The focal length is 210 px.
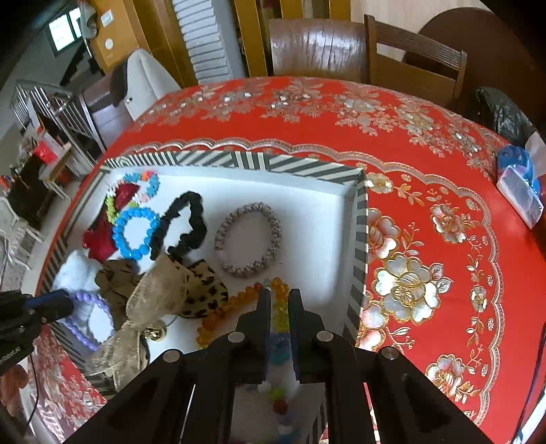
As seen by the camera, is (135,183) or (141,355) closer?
(141,355)

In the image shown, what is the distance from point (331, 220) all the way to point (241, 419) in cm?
16.5

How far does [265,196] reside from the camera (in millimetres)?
181

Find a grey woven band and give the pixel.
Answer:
[249,239]

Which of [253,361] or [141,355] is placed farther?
[141,355]

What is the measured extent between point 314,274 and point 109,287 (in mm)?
174

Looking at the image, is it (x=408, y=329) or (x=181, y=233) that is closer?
(x=408, y=329)

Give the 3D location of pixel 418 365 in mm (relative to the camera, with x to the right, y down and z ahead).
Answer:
(105, 90, 108)

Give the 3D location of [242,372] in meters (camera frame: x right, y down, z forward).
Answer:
(-0.011, 0.044, 0.062)

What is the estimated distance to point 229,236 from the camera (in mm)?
168

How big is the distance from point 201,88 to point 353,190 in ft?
1.411

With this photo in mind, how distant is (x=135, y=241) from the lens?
0.584 feet

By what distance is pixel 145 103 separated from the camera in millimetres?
526

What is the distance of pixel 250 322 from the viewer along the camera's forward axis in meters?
0.087

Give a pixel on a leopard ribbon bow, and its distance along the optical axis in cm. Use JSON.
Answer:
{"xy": [164, 290], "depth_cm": 11.9}

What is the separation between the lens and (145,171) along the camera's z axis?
21.3 cm

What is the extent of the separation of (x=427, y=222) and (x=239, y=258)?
17.1 centimetres

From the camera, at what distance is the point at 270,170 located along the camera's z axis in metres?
0.172

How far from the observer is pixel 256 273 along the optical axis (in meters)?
0.152
